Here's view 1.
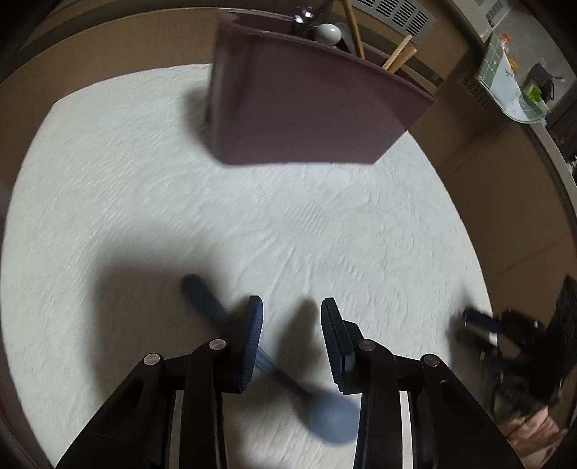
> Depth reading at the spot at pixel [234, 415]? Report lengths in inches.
3.7 in
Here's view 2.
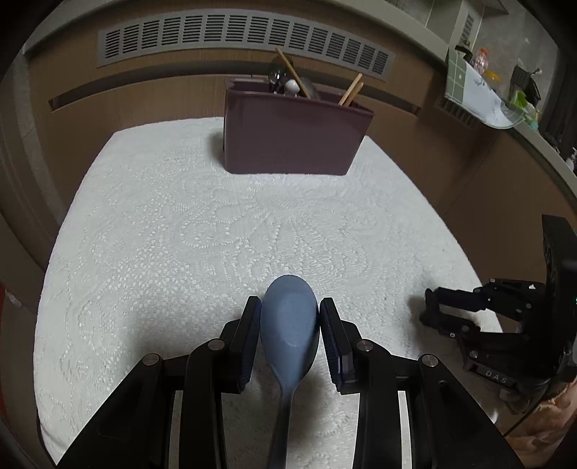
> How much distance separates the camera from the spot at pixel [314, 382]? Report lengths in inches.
5.3 in
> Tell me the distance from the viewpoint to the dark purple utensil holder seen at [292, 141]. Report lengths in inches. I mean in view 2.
9.5 in
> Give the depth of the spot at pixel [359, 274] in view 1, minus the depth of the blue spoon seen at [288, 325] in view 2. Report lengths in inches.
2.3 in
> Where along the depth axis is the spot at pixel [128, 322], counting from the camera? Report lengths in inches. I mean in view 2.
5.0 in
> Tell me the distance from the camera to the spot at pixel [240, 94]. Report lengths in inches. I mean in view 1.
4.0 in
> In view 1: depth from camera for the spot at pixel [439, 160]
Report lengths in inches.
26.9 in
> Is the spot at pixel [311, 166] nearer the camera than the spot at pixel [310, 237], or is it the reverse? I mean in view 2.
the spot at pixel [310, 237]
